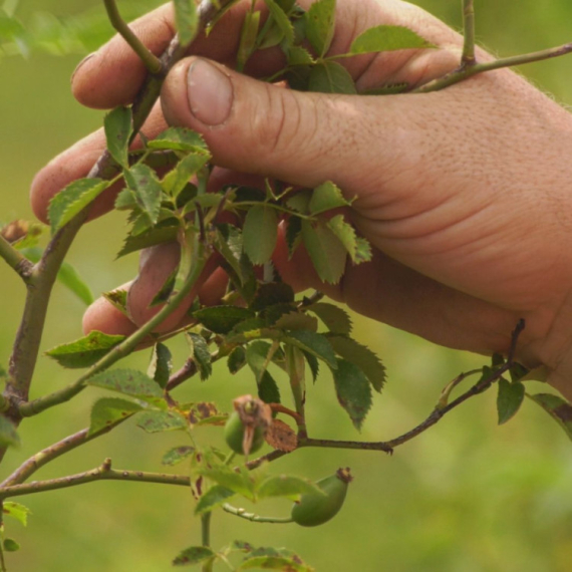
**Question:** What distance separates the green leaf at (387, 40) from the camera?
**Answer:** around 15.6 inches

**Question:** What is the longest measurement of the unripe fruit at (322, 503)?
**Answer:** around 0.8 inches

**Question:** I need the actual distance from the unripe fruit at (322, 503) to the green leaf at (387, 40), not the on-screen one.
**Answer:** around 5.2 inches

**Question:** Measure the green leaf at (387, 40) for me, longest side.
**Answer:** around 0.9 inches

